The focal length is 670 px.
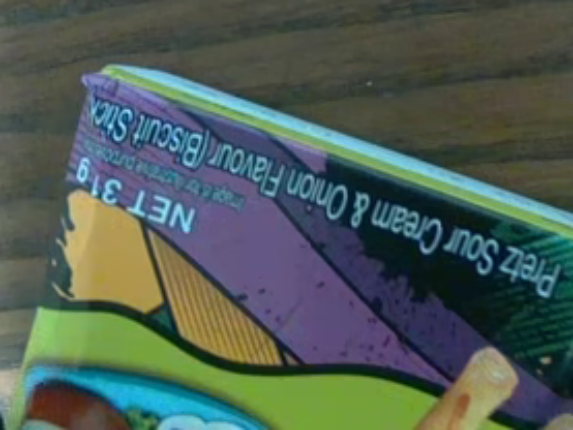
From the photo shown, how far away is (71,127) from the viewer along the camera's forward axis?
0.387 feet

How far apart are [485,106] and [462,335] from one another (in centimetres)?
4.0

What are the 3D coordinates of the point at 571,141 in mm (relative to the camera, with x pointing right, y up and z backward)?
(43, 11, -100)

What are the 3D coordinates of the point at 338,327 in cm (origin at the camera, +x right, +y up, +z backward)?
(0.6, -1.3, -8.1)

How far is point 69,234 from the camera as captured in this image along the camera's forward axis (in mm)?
88

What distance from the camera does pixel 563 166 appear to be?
100 mm

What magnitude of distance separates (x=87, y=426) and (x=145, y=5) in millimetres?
66

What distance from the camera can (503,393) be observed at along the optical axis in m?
0.078

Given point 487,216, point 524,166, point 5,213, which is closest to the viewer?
point 487,216

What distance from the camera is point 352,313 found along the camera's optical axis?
8.0cm

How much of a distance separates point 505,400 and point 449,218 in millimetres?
22

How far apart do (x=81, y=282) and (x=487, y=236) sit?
0.051m

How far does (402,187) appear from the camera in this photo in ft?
0.258

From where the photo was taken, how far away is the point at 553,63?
0.098 metres

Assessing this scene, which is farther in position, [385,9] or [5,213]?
[5,213]

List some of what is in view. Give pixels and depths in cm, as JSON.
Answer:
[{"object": "packet", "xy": [329, 306], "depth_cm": 8.1}]

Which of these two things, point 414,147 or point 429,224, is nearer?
point 429,224

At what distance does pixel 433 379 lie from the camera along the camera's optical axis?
7.9cm
